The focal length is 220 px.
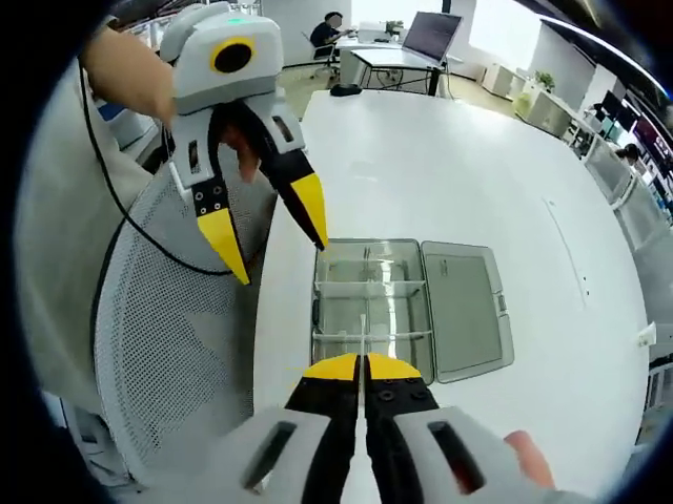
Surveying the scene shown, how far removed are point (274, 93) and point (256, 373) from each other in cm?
28.1

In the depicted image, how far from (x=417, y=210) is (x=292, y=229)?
19.1cm

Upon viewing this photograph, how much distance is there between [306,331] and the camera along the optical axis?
0.243m

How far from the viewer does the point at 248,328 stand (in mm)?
255

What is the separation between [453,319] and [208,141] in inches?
11.28

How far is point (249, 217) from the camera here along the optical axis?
30.4 cm

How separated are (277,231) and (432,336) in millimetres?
247

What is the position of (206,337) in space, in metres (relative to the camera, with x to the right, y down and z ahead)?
(-0.175, 0.099, 0.207)

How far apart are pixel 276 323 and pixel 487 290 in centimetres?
27.1

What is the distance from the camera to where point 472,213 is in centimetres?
33.1

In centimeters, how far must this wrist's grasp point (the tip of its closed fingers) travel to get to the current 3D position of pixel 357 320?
12.4

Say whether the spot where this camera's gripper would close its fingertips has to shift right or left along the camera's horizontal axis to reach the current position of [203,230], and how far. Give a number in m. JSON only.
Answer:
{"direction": "left", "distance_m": 0.096}

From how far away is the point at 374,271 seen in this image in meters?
0.279

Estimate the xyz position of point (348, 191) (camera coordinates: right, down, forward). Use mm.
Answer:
(-8, -101, 346)

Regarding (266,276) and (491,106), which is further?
(491,106)

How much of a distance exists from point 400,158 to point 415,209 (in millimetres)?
132

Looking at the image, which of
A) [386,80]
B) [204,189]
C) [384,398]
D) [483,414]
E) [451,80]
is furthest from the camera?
[451,80]

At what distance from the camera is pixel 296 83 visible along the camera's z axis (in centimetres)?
251.7

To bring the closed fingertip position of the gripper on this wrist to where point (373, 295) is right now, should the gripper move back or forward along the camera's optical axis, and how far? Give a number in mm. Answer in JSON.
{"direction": "forward", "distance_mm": 135}

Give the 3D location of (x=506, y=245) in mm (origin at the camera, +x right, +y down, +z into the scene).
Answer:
(252, -16, 303)

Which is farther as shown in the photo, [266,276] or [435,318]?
[266,276]

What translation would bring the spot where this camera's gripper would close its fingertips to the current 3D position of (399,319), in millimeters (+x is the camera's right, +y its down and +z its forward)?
(42, 21, 122)

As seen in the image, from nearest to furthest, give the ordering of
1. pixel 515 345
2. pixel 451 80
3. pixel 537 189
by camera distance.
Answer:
pixel 515 345 < pixel 537 189 < pixel 451 80

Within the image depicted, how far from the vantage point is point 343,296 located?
0.860ft

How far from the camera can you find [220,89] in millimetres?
92

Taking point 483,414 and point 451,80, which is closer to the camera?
point 483,414

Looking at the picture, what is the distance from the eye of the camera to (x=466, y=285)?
0.828ft
